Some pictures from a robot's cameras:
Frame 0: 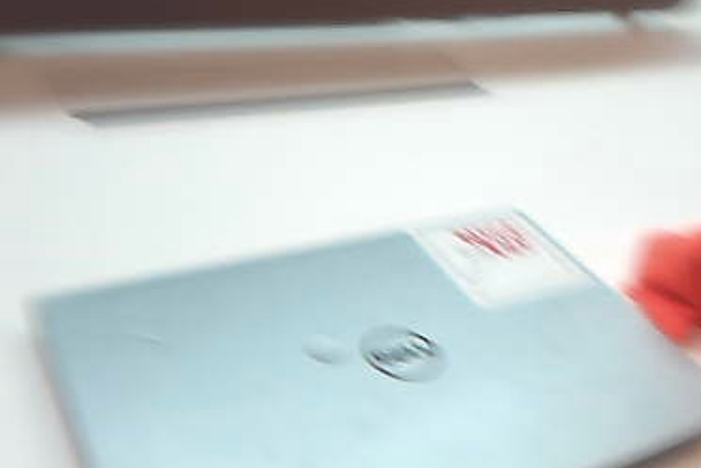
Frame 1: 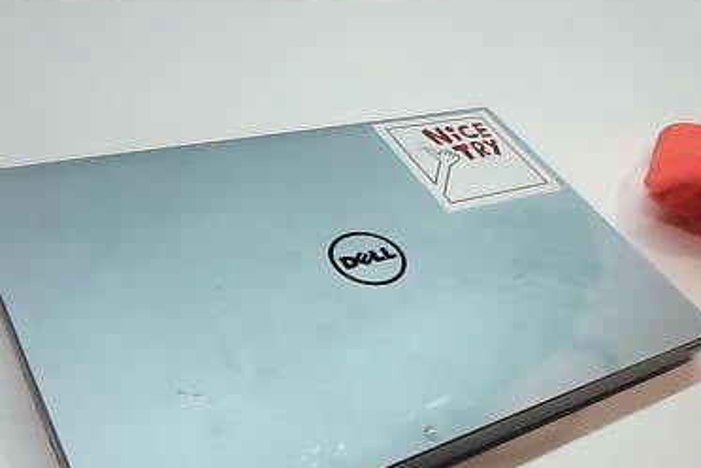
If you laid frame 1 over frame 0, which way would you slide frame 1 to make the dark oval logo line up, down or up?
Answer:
down
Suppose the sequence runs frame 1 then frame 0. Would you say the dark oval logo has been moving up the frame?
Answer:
no
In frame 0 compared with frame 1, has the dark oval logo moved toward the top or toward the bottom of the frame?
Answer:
toward the bottom
